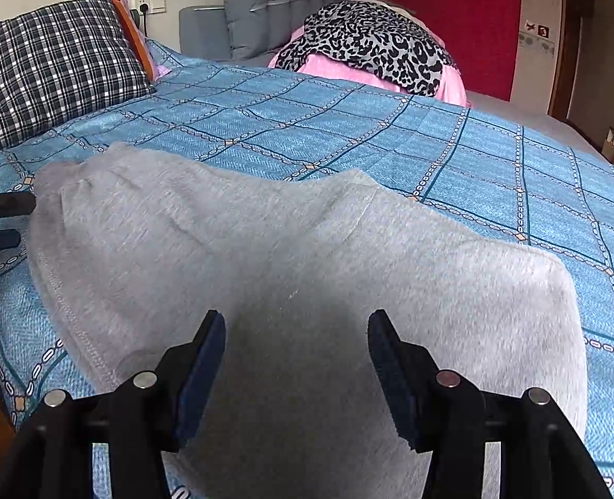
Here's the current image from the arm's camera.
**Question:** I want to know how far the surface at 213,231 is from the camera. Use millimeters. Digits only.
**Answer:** 245

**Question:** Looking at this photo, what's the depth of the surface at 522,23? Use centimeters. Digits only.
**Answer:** 226.7

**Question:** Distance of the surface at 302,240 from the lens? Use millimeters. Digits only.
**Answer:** 235

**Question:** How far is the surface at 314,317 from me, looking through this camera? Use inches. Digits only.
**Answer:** 7.0

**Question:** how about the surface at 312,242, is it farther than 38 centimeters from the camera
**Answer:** no

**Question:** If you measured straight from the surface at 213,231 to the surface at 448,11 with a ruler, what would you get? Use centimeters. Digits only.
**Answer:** 360.0

